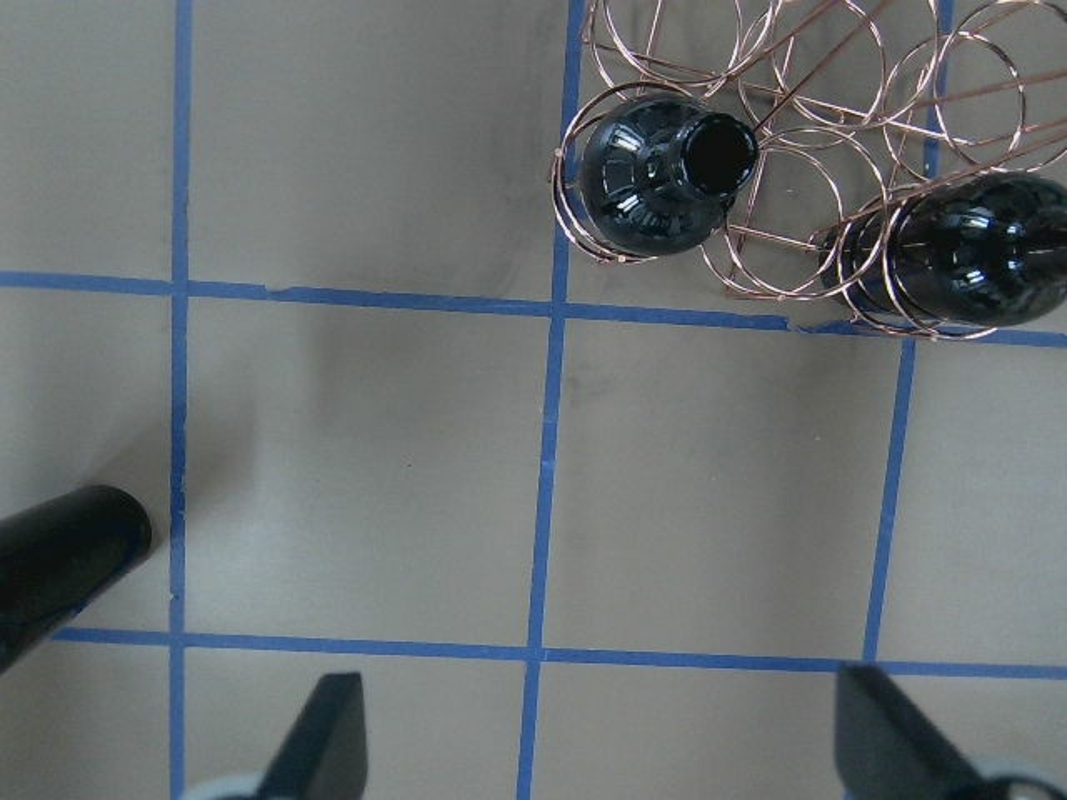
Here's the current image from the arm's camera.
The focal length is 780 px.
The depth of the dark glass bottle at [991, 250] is 34.6 cm.
